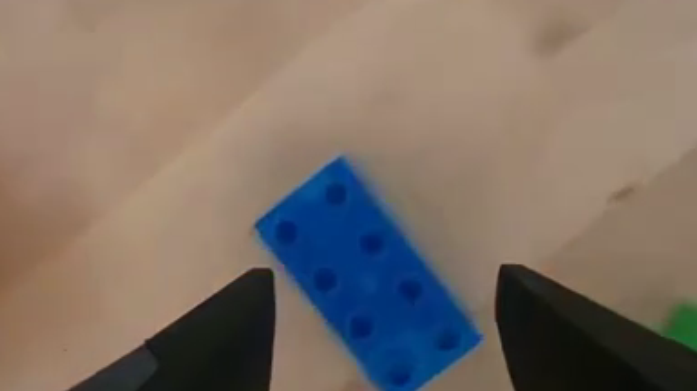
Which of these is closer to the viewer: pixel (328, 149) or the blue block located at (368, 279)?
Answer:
the blue block located at (368, 279)
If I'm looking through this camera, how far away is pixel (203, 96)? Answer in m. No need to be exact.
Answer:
0.18 m
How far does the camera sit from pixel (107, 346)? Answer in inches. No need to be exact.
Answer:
7 in
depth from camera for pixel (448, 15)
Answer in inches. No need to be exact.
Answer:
7 in
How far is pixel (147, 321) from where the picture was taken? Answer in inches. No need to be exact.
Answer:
7 in
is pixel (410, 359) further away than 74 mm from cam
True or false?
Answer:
true
